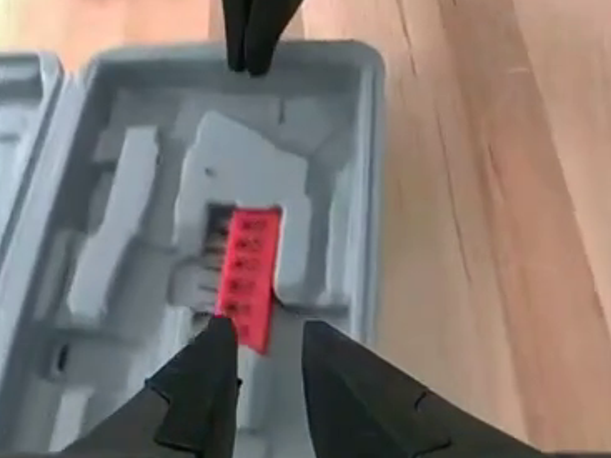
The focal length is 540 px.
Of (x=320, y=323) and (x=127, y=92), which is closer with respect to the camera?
(x=320, y=323)

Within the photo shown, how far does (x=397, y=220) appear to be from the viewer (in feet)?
0.648

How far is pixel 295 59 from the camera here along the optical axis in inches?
8.11

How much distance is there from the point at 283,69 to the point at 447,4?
81 millimetres

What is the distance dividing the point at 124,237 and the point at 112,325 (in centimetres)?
3.1

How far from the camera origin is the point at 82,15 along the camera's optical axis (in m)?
0.261

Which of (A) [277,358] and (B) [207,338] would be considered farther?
(A) [277,358]

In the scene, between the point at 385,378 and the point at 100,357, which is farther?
the point at 100,357

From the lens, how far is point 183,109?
0.212m

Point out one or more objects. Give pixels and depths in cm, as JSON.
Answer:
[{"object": "red bit holder", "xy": [247, 275], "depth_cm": 17.4}]

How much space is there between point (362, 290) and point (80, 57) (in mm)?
180

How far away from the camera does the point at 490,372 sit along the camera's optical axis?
0.172 meters

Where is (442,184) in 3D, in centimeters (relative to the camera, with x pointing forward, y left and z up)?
(20.3, -4.8, 1.6)

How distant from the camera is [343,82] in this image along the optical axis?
20.8 centimetres

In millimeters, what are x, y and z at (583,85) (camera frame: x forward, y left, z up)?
(216, -101, 52)

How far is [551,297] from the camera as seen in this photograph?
0.596 ft

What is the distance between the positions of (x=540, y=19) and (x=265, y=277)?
0.155 m

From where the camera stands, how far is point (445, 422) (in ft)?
0.220
